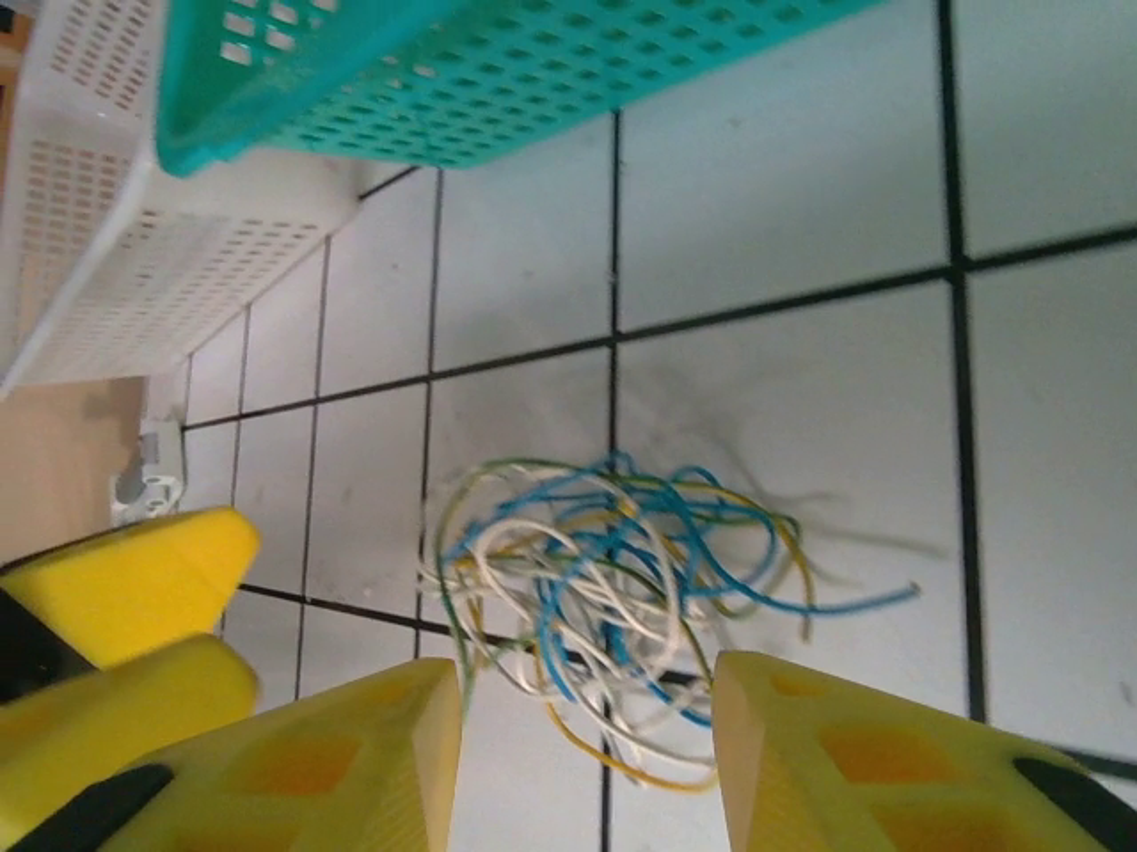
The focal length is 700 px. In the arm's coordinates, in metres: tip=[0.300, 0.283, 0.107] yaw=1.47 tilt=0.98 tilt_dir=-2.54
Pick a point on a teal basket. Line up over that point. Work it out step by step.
Teal basket: pixel (409, 80)
Going straight down, the gripper lands at: (872, 645)
Offset right in the picture ≈ -0.072 m
Offset up in the picture ≈ 0.144 m
Picture right, in the arm's axes = (cos(yaw), sin(yaw)) = (cos(1.47), sin(1.47)) = (0.101, 0.995)
Picture up, in the arm's axes = (-sin(yaw), cos(yaw)) = (-0.995, 0.101)
Move = offset right × picture right + offset up × picture up = -0.072 × (0.101, 0.995) + 0.144 × (-0.995, 0.101) = (-0.151, -0.057) m
Target = tip + move = (0.300, 0.283) + (-0.151, -0.057) = (0.149, 0.226) m
Distance to move = √((-0.151)² + (-0.057)²) = 0.161 m
Lined up to begin with (within 0.02 m)? 0.161 ≥ 0.02, so no
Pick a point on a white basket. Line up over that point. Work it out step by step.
White basket: pixel (128, 261)
Going straight down, the gripper lands at: (872, 645)
Offset right in the picture ≈ -0.257 m
Offset up in the picture ≈ 0.154 m
Picture right, in the arm's axes = (cos(yaw), sin(yaw)) = (cos(1.47), sin(1.47)) = (0.101, 0.995)
Picture up, in the arm's axes = (-sin(yaw), cos(yaw)) = (-0.995, 0.101)
Move = offset right × picture right + offset up × picture up = -0.257 × (0.101, 0.995) + 0.154 × (-0.995, 0.101) = (-0.179, -0.240) m
Target = tip + move = (0.300, 0.283) + (-0.179, -0.240) = (0.121, 0.043) m
Distance to move = √((-0.179)² + (-0.240)²) = 0.299 m
Lined up to begin with (within 0.02 m)? 0.299 ≥ 0.02, so no
